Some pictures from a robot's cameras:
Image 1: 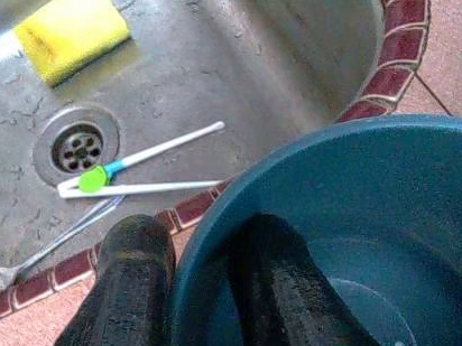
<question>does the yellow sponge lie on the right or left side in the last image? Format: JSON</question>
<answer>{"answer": "left"}</answer>
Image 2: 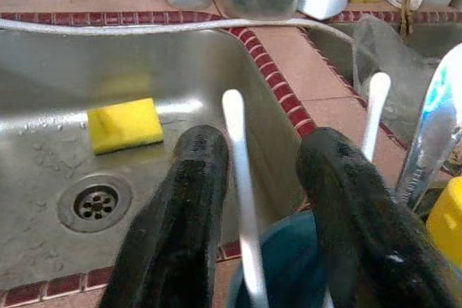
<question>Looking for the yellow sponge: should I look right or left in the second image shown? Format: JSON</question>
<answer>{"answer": "left"}</answer>
